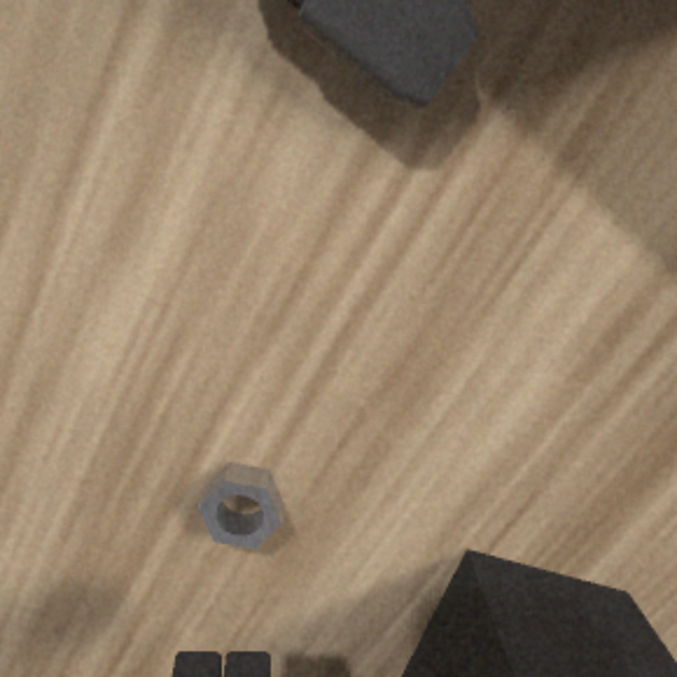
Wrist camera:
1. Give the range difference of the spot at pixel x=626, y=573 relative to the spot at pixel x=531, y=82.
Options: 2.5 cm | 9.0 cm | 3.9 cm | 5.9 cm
3.9 cm
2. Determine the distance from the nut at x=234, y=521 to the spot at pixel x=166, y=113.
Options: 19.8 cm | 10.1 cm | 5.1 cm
10.1 cm
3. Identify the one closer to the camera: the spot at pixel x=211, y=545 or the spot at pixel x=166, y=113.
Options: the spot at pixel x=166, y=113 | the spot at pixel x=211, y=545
the spot at pixel x=166, y=113
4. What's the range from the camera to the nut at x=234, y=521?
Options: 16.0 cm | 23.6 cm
16.0 cm
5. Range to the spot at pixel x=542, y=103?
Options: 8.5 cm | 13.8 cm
13.8 cm
